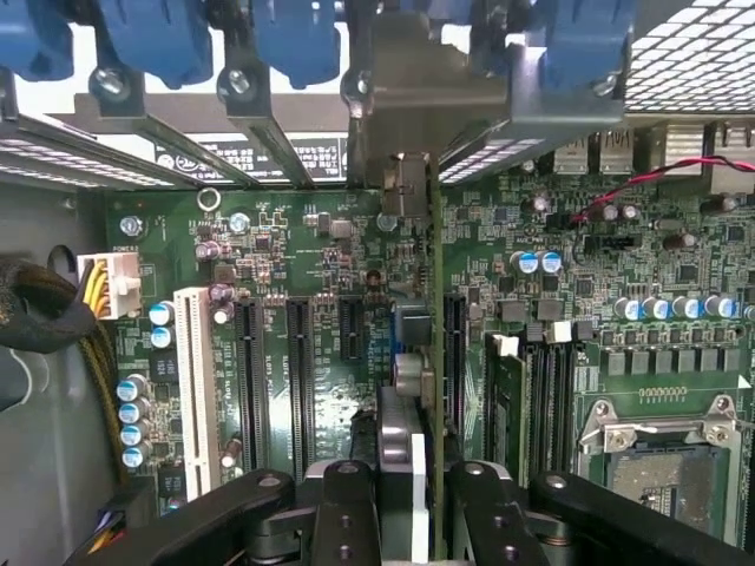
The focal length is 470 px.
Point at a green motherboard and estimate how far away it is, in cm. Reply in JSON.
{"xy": [296, 248], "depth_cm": 18.5}
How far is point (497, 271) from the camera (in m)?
0.19
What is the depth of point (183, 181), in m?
0.16
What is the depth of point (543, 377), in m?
0.20
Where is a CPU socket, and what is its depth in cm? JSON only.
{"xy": [661, 466], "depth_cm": 20.4}
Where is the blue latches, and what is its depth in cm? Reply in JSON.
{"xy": [284, 40], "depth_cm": 6.5}
